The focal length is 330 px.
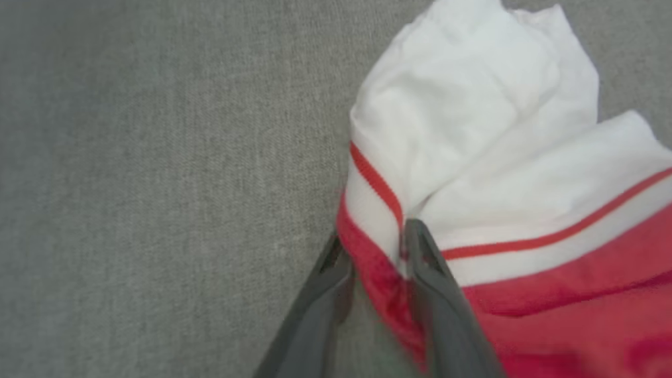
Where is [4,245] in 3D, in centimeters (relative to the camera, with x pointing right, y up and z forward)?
(-11.8, -2.0, 12.2)

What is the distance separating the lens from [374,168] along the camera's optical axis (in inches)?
3.39

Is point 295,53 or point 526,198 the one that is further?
point 295,53

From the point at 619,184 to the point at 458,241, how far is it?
52 mm

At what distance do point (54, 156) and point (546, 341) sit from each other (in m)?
0.176

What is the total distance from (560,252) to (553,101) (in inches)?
1.98

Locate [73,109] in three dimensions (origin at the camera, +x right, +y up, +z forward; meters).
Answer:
(-0.102, 0.031, 0.134)

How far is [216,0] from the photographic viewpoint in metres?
0.141

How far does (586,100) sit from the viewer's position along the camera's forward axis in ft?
0.350

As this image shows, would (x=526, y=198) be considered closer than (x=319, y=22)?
Yes

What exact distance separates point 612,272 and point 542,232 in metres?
0.020

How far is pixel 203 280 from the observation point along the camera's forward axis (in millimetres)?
108

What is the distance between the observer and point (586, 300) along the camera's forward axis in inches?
3.22

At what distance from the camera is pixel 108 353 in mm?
105

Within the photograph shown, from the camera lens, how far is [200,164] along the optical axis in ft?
0.393

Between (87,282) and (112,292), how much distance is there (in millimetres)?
10

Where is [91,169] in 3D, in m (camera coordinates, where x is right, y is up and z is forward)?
(-0.089, 0.007, 0.125)

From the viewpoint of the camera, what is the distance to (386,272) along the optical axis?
0.084 m

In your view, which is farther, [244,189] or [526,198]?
[244,189]

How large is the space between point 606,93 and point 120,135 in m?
0.188

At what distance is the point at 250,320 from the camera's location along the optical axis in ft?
0.336
